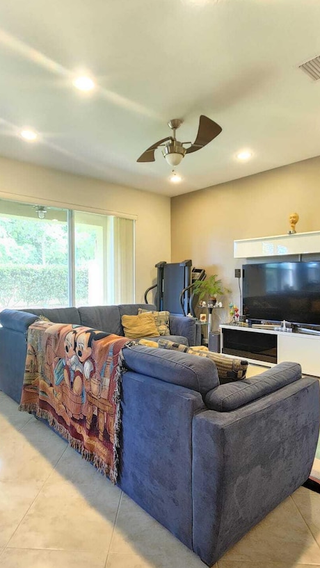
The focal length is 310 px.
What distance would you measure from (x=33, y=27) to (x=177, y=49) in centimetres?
92

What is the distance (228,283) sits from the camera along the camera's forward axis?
5.09m

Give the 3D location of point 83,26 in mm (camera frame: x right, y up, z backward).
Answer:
(-474, 1576, -1956)

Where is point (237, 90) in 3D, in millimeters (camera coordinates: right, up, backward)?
(633, 1586, -2637)

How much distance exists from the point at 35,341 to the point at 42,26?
209 cm

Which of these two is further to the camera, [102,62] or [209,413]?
[102,62]

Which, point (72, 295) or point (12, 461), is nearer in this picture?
point (12, 461)

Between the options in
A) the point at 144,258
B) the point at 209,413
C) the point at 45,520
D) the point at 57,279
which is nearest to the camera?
the point at 209,413

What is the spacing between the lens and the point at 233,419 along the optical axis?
1.18m

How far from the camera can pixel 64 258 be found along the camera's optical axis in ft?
15.4

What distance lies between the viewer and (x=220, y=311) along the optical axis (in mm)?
5220

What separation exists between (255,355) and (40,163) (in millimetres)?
3922

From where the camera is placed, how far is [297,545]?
1345 millimetres

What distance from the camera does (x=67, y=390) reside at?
6.58 ft

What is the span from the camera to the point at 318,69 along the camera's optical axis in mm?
2382

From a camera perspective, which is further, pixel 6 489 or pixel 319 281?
pixel 319 281

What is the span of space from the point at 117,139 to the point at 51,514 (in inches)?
134

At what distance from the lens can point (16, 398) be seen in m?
2.77

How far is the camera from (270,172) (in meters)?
4.56

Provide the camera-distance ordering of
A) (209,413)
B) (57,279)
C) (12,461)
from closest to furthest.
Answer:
(209,413)
(12,461)
(57,279)

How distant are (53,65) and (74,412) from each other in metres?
2.42

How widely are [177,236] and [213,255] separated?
3.07ft

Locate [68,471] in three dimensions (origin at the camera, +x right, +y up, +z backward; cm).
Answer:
(-55, -112, -183)
